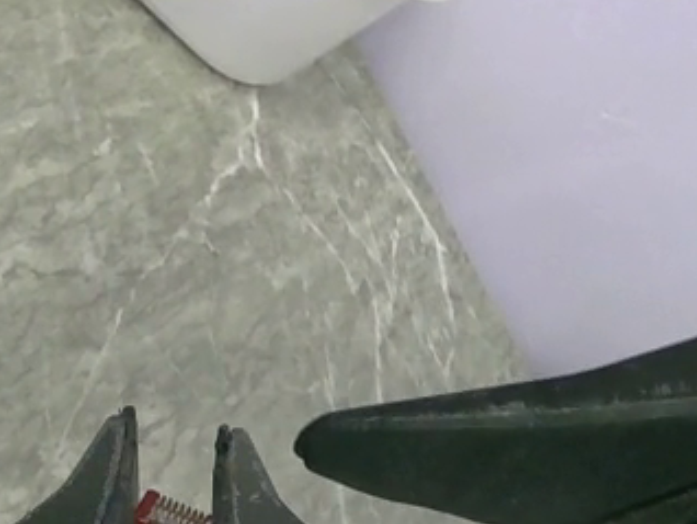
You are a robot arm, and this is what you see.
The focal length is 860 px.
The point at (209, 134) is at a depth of five hundred forty-nine millimetres.
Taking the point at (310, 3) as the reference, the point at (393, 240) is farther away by one hundred thirty-nine millimetres.
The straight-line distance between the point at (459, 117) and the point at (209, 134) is two hundred fifty-three millimetres.
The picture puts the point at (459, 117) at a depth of seven hundred twenty-eight millimetres.
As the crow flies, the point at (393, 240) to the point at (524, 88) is one hundred sixty millimetres.
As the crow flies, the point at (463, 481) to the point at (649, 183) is five hundred sixty-eight millimetres.
